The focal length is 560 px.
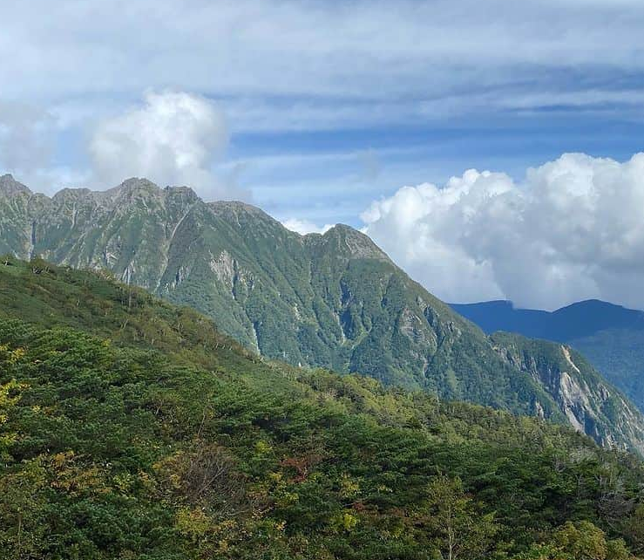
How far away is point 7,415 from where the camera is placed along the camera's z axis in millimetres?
48710

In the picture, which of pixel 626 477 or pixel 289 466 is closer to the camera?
pixel 289 466

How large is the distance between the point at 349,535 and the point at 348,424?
2347 cm

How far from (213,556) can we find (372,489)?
21406mm

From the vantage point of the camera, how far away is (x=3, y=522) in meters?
35.5

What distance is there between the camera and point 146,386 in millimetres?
68652

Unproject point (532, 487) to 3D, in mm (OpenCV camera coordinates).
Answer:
(25083, 24774, 64614)

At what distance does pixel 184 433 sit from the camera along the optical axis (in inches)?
2420

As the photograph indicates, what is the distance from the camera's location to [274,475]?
5618cm

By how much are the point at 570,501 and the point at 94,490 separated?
52063 mm

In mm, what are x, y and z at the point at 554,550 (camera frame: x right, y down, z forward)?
(21596, 25227, 50053)

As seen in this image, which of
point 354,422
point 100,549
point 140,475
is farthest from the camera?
point 354,422

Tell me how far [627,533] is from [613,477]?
877 cm

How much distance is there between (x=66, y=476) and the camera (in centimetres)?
4290

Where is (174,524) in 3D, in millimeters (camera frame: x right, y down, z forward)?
(-11742, 19611, 43375)

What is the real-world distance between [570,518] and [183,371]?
5270cm

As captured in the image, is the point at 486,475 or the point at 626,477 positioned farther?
the point at 626,477

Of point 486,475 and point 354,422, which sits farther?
point 354,422

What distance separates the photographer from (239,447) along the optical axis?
61.2 metres

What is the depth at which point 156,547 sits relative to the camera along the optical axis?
3953cm

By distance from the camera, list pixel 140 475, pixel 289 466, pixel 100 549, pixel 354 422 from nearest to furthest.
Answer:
pixel 100 549 → pixel 140 475 → pixel 289 466 → pixel 354 422

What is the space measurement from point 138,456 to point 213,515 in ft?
29.6

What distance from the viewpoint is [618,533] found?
199 feet
